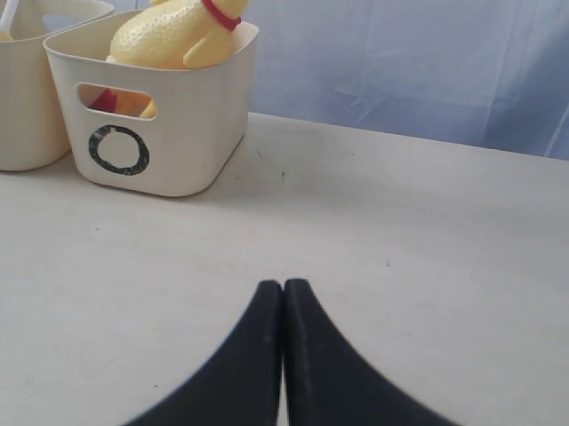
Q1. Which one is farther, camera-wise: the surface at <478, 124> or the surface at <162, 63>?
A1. the surface at <478, 124>

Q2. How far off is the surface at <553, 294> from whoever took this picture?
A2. approx. 39.6 cm

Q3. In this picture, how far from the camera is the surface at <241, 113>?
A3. approx. 55.8 cm

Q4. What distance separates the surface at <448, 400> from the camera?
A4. approx. 29.8 cm

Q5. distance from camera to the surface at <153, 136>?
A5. approx. 42.5 cm

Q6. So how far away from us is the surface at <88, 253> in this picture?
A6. approx. 38.7 cm

